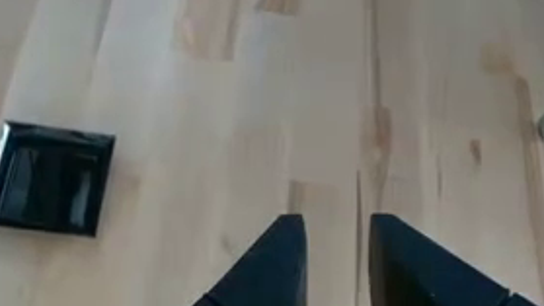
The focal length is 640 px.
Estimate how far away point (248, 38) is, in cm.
43.9
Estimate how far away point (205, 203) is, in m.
0.375
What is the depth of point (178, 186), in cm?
37.7
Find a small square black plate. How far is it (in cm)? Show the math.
Location: (45, 184)
Edges: (37, 228), (52, 129)
Span in pixels = sqrt((52 - 37)**2 + (228 - 129)**2) = 100 px
Physical span ~ 5.8 cm
Distance = focal length * physical span / span in pixels = 640 * 5.8 / 100 = 37.1 cm
